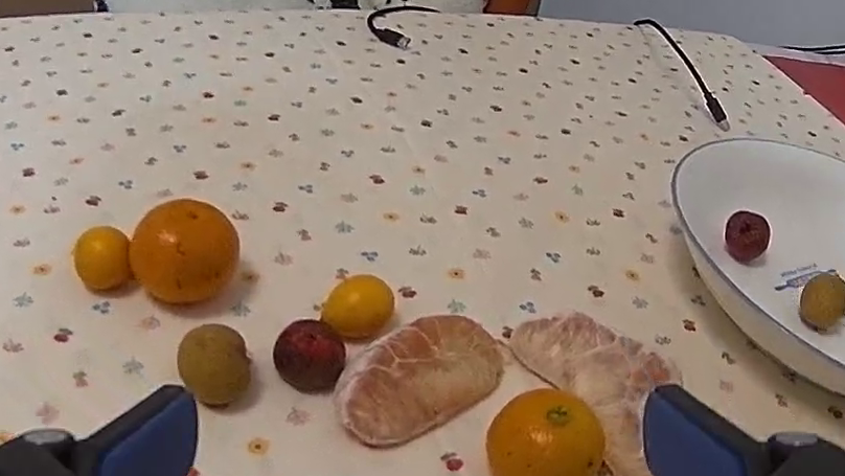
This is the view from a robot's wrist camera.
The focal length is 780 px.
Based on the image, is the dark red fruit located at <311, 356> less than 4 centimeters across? Yes
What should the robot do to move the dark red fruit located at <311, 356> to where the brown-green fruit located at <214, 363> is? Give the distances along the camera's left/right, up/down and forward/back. Left 3.1 centimeters / down 0.0 centimeters / back 1.6 centimeters
